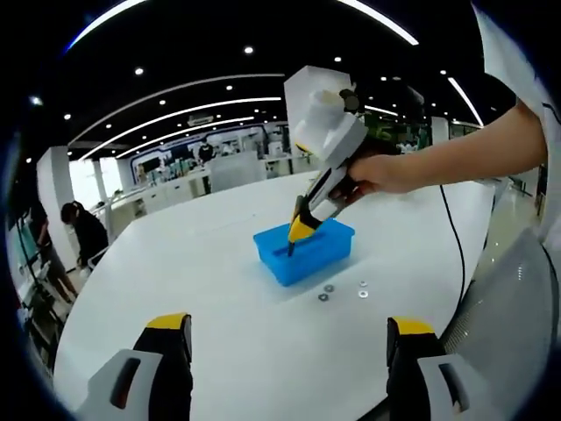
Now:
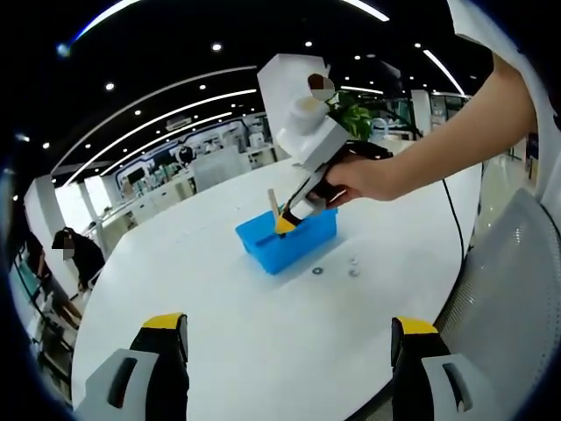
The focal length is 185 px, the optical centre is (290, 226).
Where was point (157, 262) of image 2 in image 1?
[165, 256]
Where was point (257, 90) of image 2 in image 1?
[281, 99]
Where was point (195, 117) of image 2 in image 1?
[218, 116]
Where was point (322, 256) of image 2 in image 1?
[334, 275]
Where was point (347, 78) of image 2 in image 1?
[371, 98]
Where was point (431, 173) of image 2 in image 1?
moved
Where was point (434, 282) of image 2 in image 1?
[437, 312]
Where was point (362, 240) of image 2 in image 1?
[373, 264]
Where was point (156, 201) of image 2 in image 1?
[168, 193]
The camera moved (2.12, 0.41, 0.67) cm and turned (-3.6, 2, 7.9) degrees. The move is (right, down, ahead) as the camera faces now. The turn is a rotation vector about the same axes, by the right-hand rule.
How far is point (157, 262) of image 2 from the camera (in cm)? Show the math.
In image 1: (165, 256)
Lens distortion: too large to triangulate
Depth ≈ 41.6 cm
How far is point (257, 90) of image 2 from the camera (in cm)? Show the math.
In image 1: (281, 99)
Lens distortion: too large to triangulate
Depth ≈ 392.8 cm
